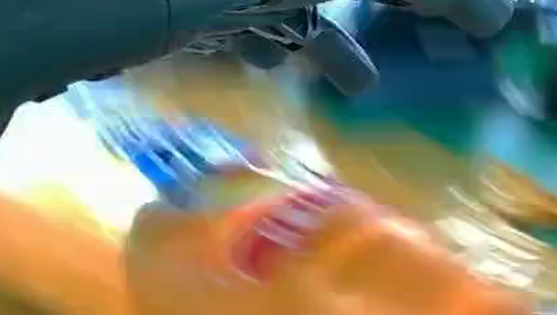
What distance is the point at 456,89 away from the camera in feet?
2.23

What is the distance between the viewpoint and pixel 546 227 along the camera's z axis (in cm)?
37.6

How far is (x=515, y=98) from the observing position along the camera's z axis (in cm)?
73.0

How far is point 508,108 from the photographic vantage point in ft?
2.36
